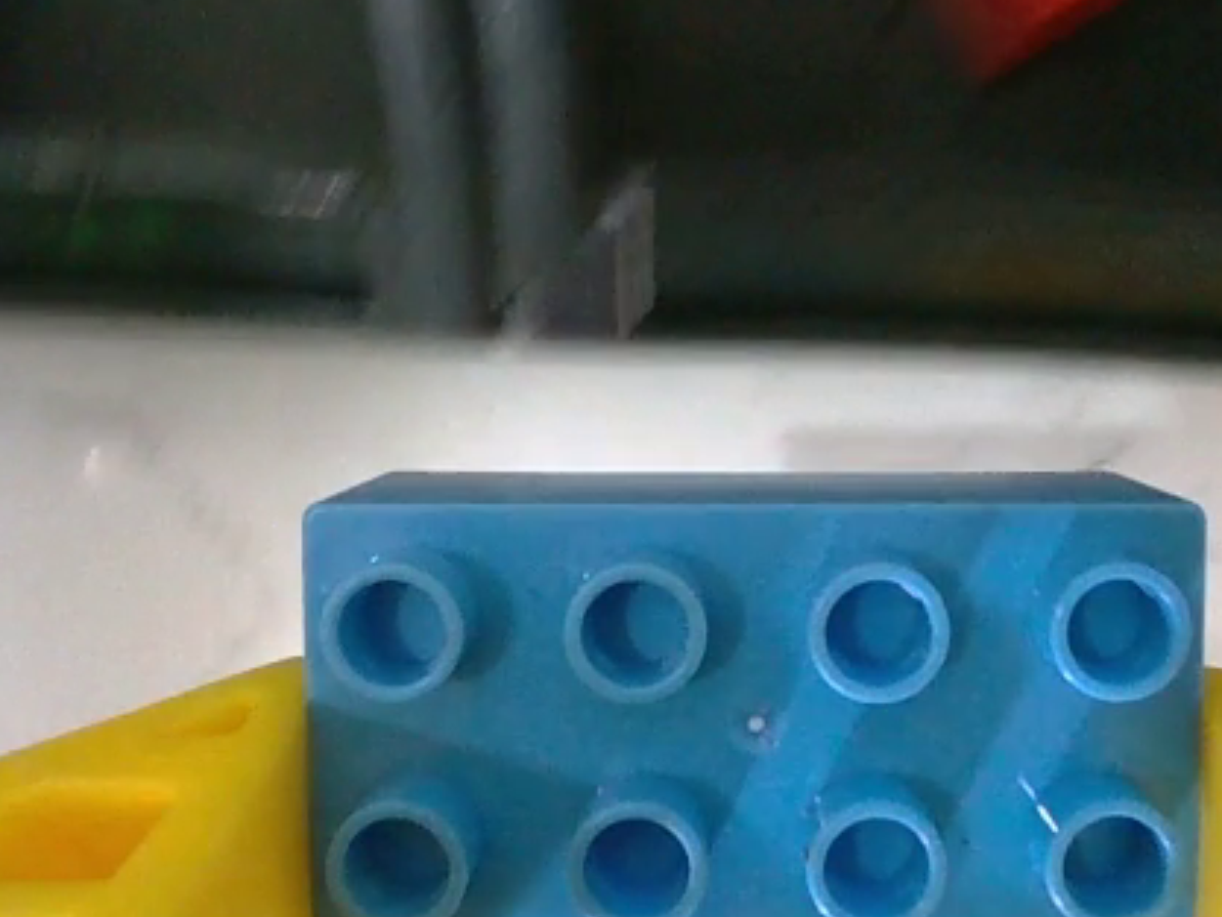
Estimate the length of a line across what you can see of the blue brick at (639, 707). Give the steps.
Actual span ~ 6.3 cm
Opposite edges: (312, 707), (1197, 707)
Span in the image = 1197 - 312 = 885 px
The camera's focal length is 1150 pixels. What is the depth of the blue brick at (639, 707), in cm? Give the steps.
Depth = focal length * actual span / span in the image = 1150 * 6.3 / 885 = 8.2 cm
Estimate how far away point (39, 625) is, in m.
0.168
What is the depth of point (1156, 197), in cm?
13.5
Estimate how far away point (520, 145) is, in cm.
12.0
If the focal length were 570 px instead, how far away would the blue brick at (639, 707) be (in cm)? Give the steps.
Depth = focal length * actual span / span in the image = 570 * 6.3 / 885 = 4.1 cm
